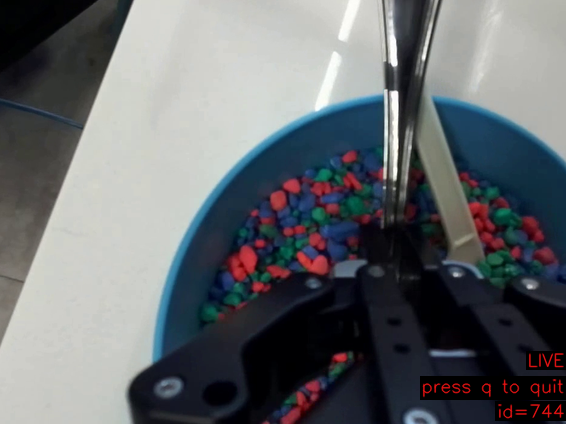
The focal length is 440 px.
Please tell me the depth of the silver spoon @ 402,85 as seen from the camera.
around 147 millimetres

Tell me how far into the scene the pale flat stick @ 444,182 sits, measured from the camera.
around 160 millimetres

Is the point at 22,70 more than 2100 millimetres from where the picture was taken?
no

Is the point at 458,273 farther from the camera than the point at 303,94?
no

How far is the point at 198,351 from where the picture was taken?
around 95 millimetres

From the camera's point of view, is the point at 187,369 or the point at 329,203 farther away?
the point at 329,203

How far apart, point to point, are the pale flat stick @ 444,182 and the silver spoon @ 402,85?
around 39 millimetres

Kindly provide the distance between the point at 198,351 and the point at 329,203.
around 92 millimetres

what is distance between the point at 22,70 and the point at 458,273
around 1128 millimetres

